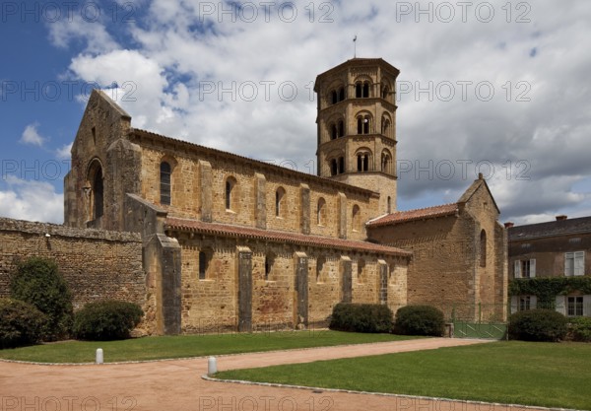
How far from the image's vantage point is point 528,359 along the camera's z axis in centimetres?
1664

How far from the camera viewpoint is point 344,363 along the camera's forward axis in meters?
14.5

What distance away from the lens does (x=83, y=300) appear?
21156 millimetres

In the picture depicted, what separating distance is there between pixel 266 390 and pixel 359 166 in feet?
104

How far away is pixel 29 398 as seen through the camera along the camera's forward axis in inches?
379

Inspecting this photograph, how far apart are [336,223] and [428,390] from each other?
83.6 ft

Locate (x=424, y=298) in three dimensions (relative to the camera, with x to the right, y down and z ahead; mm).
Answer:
(8702, 6268, 33719)

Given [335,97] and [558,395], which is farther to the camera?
[335,97]

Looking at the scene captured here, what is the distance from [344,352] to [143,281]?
10061 millimetres

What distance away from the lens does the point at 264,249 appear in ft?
86.3

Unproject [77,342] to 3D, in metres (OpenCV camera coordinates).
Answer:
(-8.41, 5.28, 19.20)

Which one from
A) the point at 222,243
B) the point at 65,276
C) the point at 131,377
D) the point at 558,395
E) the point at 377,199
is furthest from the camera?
the point at 377,199

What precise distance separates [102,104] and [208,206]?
7.92m

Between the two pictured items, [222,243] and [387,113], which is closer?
[222,243]

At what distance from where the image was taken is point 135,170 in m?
24.6

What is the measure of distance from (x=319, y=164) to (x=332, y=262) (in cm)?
1478

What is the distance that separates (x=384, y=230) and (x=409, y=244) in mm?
2523

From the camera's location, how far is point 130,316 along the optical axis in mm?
20641

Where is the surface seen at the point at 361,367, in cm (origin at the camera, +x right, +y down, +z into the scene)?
(183, 445, 1371)

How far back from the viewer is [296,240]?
2755 centimetres

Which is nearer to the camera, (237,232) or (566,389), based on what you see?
(566,389)

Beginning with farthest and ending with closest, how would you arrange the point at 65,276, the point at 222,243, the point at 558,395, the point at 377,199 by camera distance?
the point at 377,199 > the point at 222,243 > the point at 65,276 > the point at 558,395

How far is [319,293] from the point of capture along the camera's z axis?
28.8 meters
